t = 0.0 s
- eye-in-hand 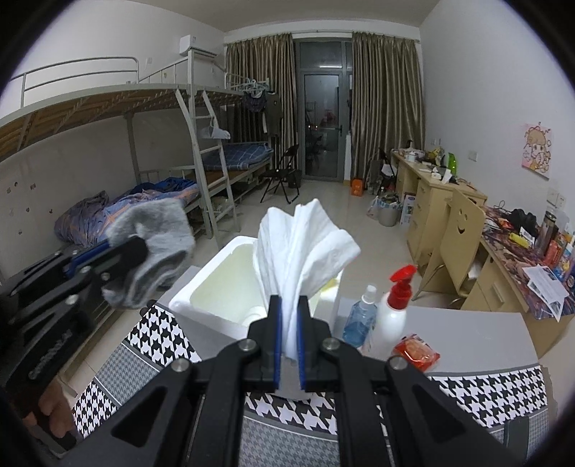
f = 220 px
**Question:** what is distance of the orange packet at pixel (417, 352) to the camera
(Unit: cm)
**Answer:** 29.2 centimetres

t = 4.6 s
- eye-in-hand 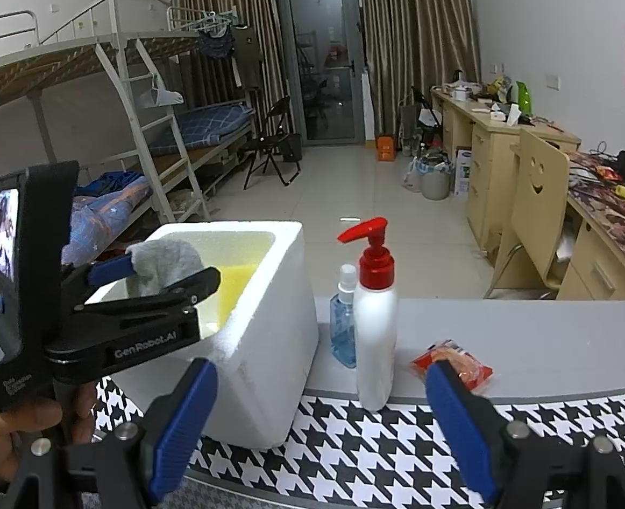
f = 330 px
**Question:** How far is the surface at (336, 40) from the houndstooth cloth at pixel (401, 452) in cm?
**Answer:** 385.7 centimetres

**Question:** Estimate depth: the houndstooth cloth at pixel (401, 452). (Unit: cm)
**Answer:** 26.5 centimetres

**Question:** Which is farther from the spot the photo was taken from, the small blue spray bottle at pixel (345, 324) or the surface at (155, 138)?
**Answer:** the surface at (155, 138)

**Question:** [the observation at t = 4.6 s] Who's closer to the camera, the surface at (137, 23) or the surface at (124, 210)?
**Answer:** the surface at (124, 210)

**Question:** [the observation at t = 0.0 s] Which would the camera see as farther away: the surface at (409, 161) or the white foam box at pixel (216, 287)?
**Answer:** the surface at (409, 161)

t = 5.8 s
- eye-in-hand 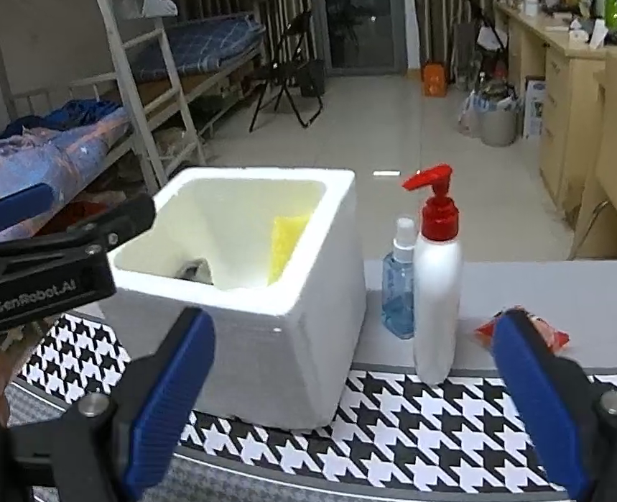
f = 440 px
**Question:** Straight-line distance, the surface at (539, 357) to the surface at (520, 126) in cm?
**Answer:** 263.6 centimetres

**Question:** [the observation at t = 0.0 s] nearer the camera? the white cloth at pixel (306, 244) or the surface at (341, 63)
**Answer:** the white cloth at pixel (306, 244)

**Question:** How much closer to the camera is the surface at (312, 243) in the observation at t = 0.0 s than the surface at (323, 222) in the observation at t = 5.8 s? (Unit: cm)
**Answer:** 17.6 centimetres

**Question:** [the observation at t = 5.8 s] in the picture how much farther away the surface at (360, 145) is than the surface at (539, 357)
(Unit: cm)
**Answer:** 248.2 centimetres

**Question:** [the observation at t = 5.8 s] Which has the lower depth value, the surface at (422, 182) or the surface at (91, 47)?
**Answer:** the surface at (422, 182)

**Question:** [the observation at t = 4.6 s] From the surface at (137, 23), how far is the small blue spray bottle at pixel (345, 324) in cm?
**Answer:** 385.2 centimetres

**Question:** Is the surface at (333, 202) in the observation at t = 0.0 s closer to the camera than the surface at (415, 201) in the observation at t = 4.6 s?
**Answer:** no

